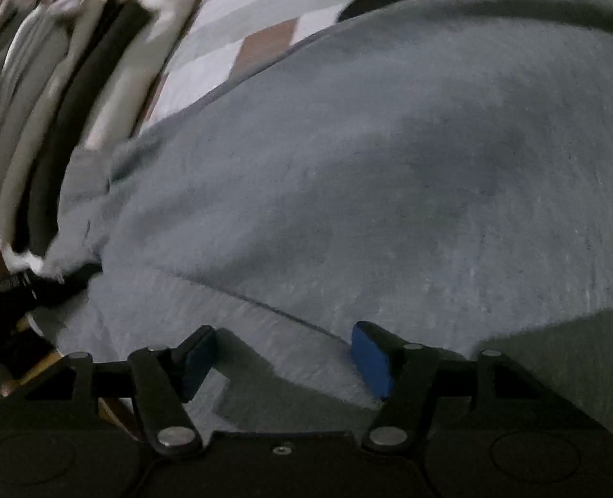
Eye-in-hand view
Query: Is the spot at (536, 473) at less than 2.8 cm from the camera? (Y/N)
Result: N
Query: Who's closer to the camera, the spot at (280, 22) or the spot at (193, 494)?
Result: the spot at (193, 494)
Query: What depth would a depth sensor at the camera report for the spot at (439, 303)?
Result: 12.9 cm
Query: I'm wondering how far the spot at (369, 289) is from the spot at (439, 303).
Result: 2.8 cm
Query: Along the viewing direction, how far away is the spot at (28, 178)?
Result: 29.9 cm
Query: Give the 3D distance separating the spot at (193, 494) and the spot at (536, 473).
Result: 5.5 cm
